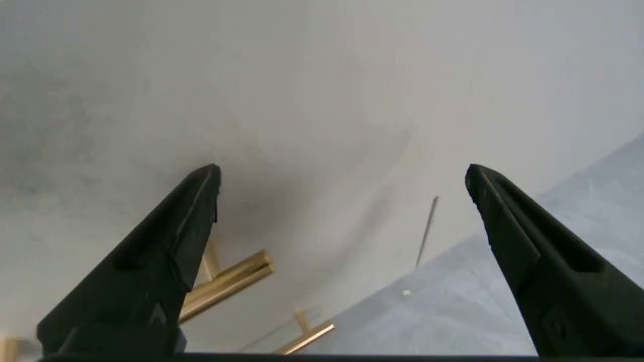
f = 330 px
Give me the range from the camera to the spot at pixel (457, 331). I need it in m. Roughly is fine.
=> approx. 0.52m
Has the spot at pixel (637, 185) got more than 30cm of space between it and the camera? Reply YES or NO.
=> YES
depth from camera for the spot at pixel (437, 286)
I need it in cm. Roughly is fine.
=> approx. 56cm
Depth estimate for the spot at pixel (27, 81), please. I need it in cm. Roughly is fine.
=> approx. 8cm
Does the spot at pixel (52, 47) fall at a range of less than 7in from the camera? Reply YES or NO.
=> YES
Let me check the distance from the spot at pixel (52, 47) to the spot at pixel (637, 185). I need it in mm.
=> approx. 827mm
